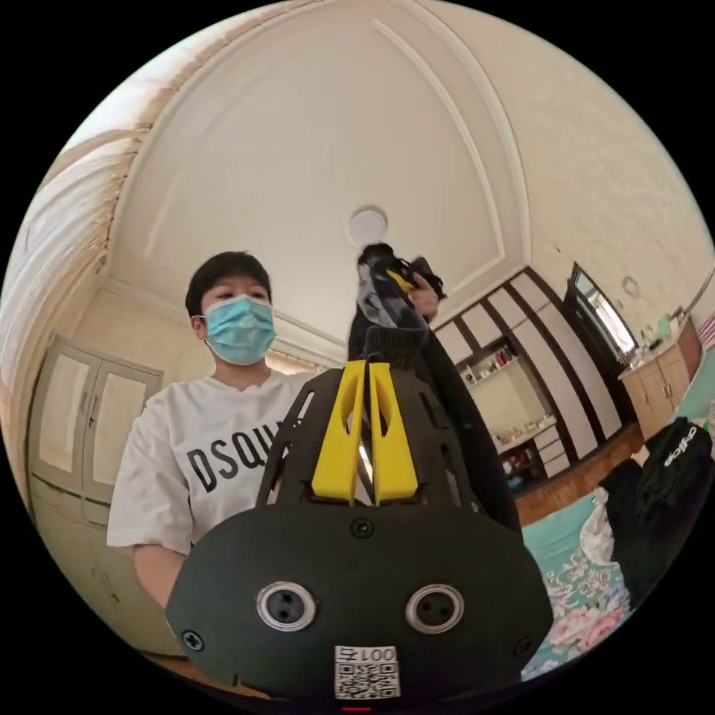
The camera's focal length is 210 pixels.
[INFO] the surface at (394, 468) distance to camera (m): 0.06
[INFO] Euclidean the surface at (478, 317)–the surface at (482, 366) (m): 0.88
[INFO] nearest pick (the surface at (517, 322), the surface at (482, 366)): surface at (517, 322)
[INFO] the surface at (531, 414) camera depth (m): 2.71
